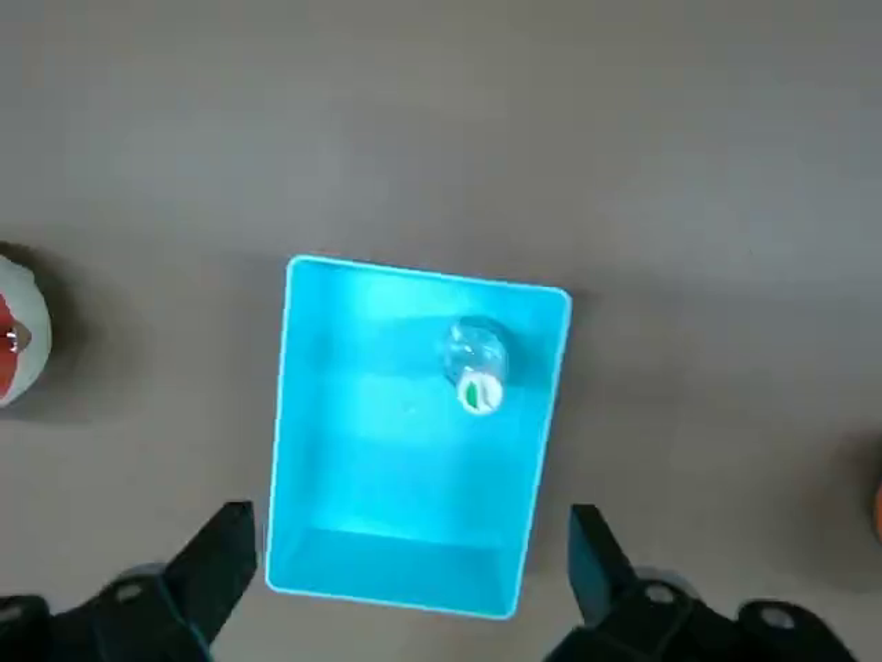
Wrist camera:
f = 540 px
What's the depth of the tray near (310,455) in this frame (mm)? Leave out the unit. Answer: 575
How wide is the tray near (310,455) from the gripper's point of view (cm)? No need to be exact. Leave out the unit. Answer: 24
